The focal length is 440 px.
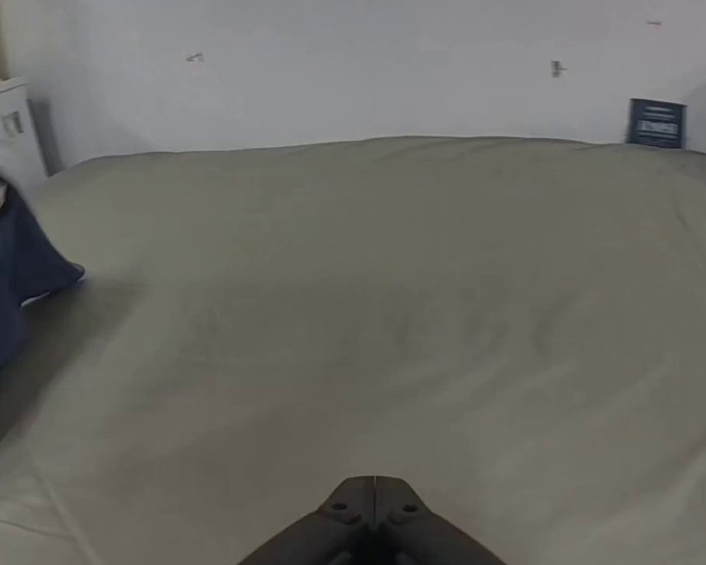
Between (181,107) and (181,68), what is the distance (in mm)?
115

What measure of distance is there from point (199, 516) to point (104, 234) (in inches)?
23.32

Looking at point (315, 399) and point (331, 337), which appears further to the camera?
point (331, 337)

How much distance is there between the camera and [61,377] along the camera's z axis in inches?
15.24

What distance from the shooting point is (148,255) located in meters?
0.599

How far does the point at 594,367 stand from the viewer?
1.115ft

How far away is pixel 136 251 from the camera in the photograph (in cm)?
61.7

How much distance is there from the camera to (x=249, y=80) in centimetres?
112.8

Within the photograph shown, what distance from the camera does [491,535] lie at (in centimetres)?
23.3

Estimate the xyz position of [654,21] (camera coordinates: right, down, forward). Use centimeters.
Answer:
(77.2, -69.0, 84.2)

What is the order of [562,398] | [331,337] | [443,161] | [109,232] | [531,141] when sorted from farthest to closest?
1. [531,141]
2. [443,161]
3. [109,232]
4. [331,337]
5. [562,398]

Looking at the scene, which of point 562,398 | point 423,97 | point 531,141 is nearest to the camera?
point 562,398

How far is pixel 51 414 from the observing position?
343 mm

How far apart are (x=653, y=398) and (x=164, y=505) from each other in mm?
385

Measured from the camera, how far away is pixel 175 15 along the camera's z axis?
3.454 feet

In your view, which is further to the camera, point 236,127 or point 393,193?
point 236,127

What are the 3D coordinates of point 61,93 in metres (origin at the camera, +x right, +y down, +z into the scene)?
(-1.003, -0.643, 1.218)

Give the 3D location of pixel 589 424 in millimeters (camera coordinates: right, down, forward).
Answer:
(178, 108, 292)

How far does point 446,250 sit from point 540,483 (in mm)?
323

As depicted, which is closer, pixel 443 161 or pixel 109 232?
pixel 109 232

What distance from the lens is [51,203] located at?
902 mm

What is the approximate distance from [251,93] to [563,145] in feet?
2.730

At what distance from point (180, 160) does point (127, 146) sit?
395 millimetres
